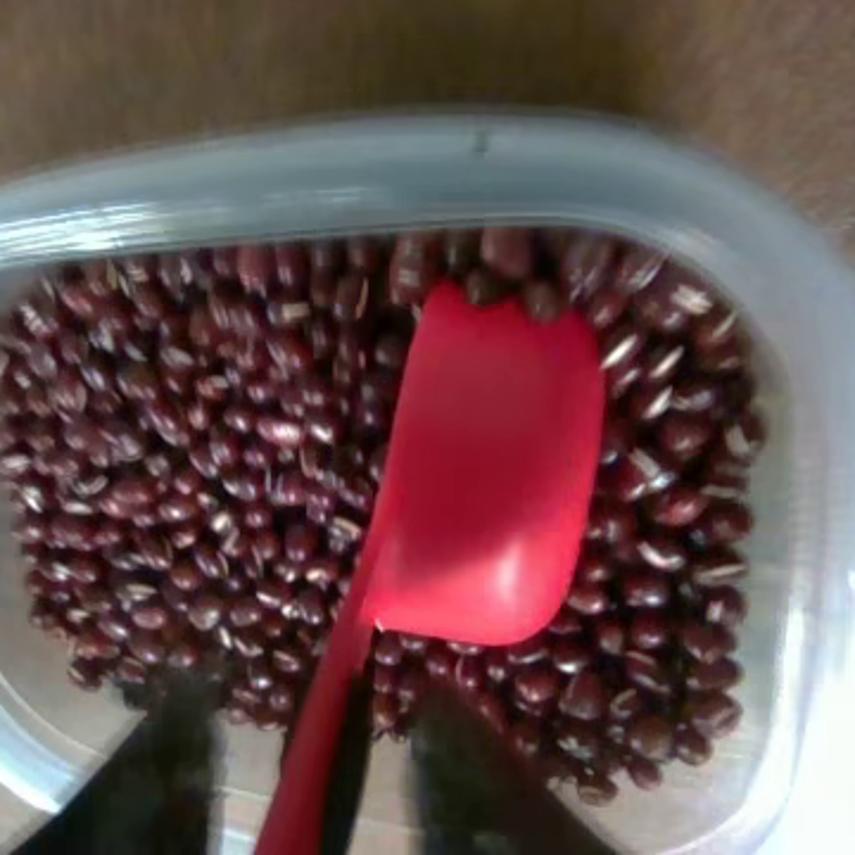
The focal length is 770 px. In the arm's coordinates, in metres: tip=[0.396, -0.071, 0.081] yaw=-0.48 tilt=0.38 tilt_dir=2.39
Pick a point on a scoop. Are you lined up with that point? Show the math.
Scoop: pixel (478, 526)
Spot straight below the gripper: (379, 616)
Gap right in the picture ≈ 0.012 m
Gap up in the picture ≈ 0.015 m
Picture right, in the arm's axes = (cos(yaw), sin(yaw)) = (cos(-0.48), sin(-0.48)) = (0.887, -0.462)
Picture up, in the arm's axes = (-sin(yaw), cos(yaw)) = (0.462, 0.887)
Move = gap right × picture right + gap up × picture up = 0.012 × (0.887, -0.462) + 0.015 × (0.462, 0.887) = (0.018, 0.008) m
Goal = tip + move = (0.396, -0.071) + (0.018, 0.008) = (0.414, -0.063) m
Length of the move = √(0.018² + 0.008²) = 0.01970 m
Lined up (within 0.02 m)? 0.01970 < 0.02, so yes
